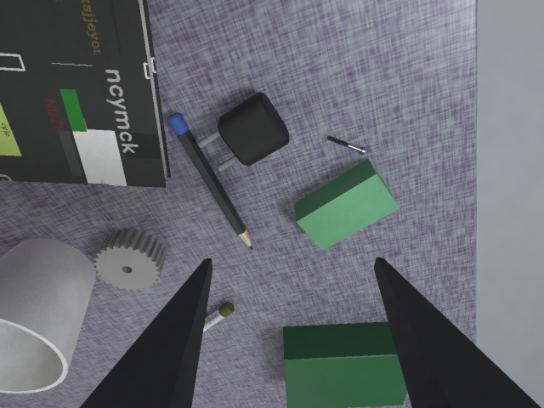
Let me know the depth of the cup near (20,297). (in centimetres) Don't use digits.
Twenty-one centimetres.
What is the distance between the camera and the book near (41,93)? (in centimetres) Don't use digits.
Eighteen centimetres.
Say the depth of the gear near (130,259). (in centimetres) Don't use digits.
Twenty-five centimetres.
